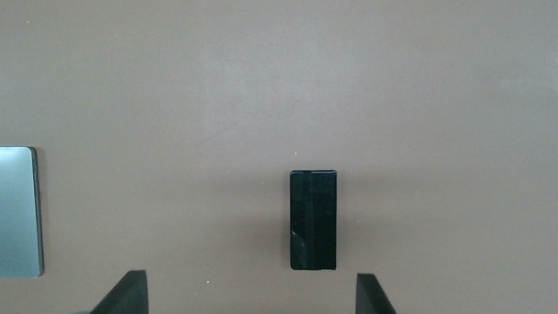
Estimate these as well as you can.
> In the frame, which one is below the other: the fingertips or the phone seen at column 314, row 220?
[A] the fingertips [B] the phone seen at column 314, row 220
A
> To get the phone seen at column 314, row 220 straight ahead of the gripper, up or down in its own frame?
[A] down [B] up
A
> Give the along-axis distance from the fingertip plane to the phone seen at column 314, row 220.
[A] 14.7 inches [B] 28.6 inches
A
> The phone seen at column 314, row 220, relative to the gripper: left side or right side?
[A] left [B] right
B
